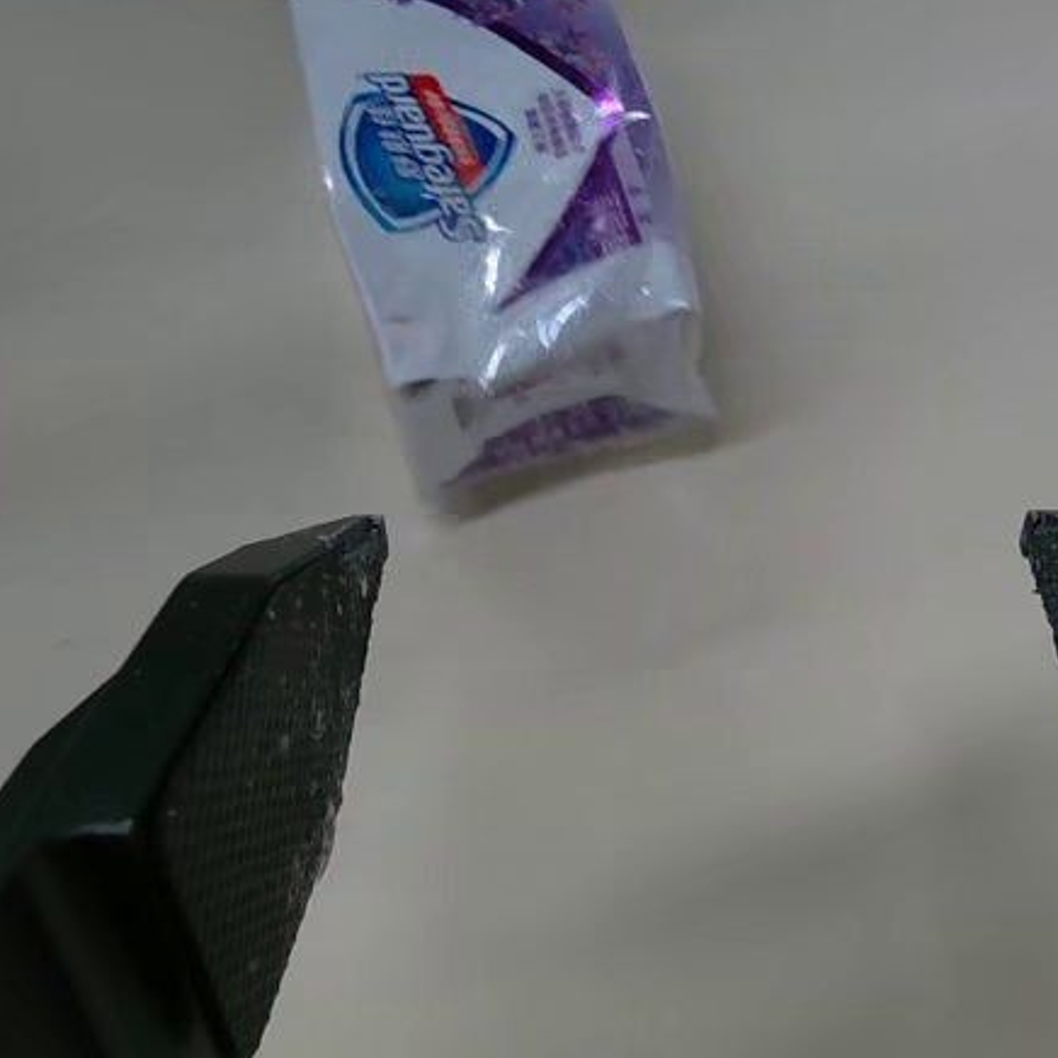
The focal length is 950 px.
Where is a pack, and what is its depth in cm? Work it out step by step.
Pixel: (488, 222)
Opposite edges: (332, 210), (651, 109)
Span in the image = √((651 - 332)² + (210 - 109)²) = 335 px
Actual span ≈ 5.7 cm
Distance from the camera = focal length × actual span / span in the image = 950 × 5.7 / 335 = 16.2 cm
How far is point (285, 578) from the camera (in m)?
0.074
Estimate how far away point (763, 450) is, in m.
0.172
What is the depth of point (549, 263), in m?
0.152
